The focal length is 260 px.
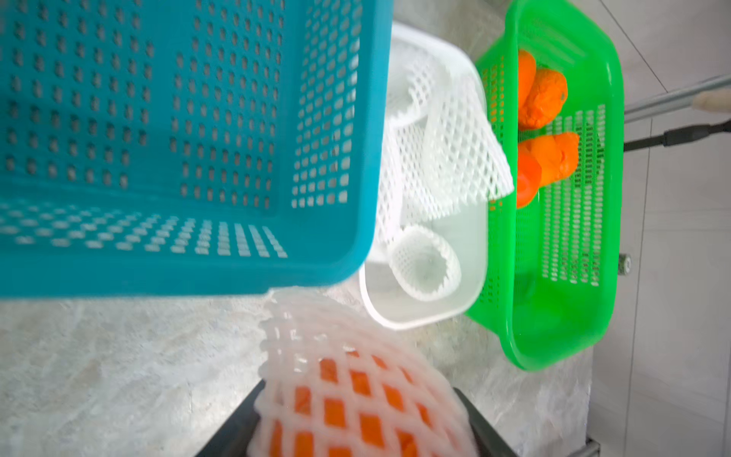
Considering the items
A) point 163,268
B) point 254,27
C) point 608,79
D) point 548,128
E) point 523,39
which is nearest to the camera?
point 163,268

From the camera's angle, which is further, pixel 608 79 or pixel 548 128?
pixel 548 128

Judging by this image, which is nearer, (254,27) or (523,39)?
(254,27)

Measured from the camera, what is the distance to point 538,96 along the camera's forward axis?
32.5cm

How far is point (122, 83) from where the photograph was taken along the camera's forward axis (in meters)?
0.176

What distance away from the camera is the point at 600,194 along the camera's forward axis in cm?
37.5

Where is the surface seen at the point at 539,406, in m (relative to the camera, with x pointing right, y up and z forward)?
(0.343, -0.289, 0.474)

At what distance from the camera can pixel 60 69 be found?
6.37 inches

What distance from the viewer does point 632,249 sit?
22.96 inches

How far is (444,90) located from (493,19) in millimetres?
271

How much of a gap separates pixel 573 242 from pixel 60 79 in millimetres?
592

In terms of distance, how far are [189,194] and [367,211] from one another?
0.464 ft

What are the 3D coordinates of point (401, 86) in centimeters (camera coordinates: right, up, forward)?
(4.1, 12.7, 22.5)

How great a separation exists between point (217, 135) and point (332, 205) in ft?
0.377

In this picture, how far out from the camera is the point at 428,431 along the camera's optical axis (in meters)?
0.063

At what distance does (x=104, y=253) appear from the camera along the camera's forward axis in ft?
0.344

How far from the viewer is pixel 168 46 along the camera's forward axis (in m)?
0.187

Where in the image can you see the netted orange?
(356,395)
